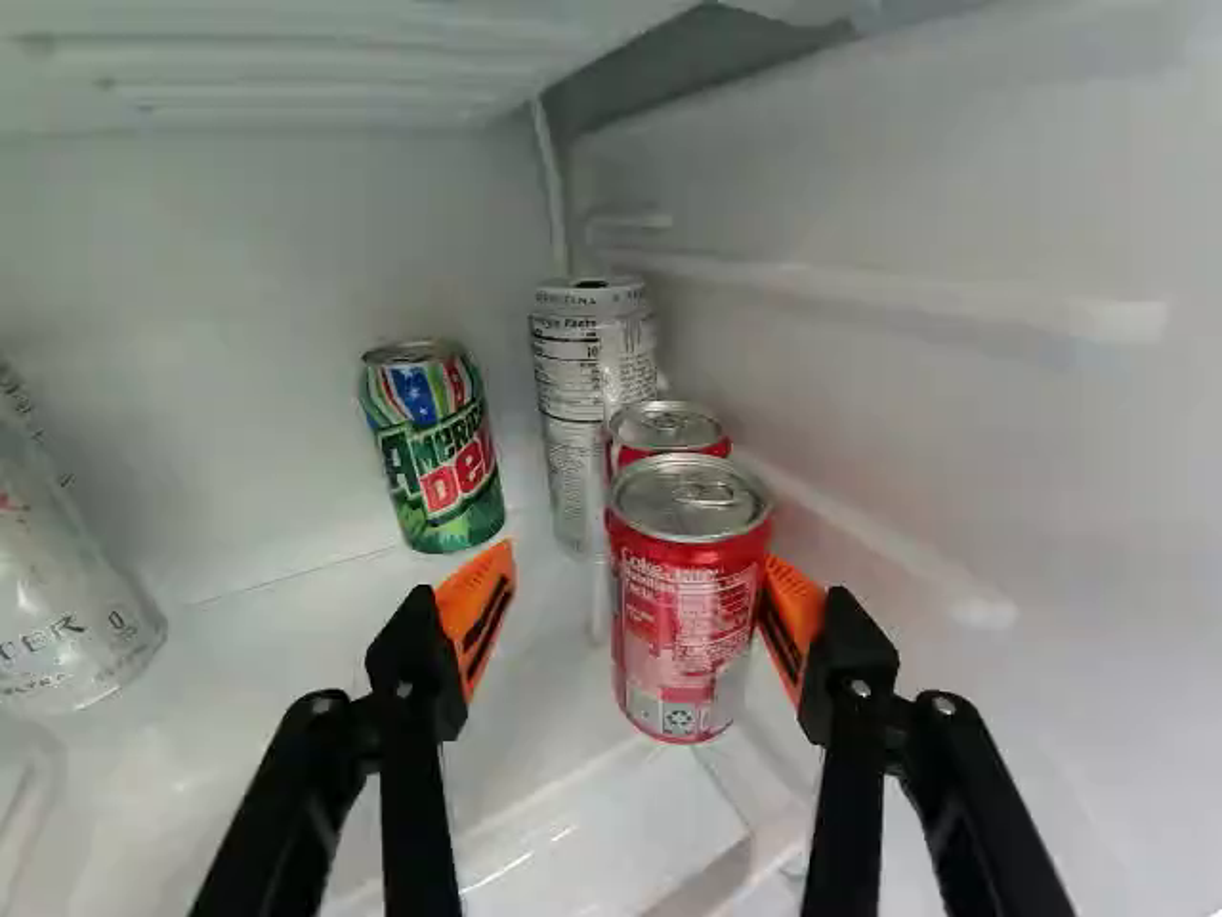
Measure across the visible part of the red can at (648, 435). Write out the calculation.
Actual span ≈ 5.0 cm
Endpoints: (608, 444), (717, 421)
Span in pixels = √((717 − 608)² + (444 − 421)²) = 111 px
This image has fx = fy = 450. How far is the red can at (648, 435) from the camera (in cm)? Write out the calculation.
Depth = focal length × actual span ÷ span in pixels = 450 × 5.0 ÷ 111 = 20.3 cm
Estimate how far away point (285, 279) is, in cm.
23.1
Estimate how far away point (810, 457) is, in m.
0.18
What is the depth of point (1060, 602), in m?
0.12
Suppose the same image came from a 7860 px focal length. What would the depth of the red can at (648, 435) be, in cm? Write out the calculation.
Depth = focal length × actual span ÷ span in pixels = 7860 × 5.0 ÷ 111 = 354.1 cm
